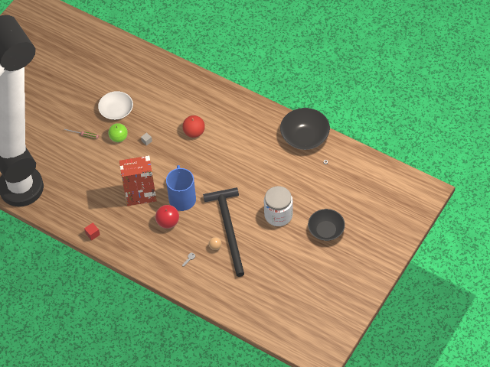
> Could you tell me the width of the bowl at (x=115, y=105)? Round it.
0.1 m
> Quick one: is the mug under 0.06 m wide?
no
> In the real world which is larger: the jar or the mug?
the mug
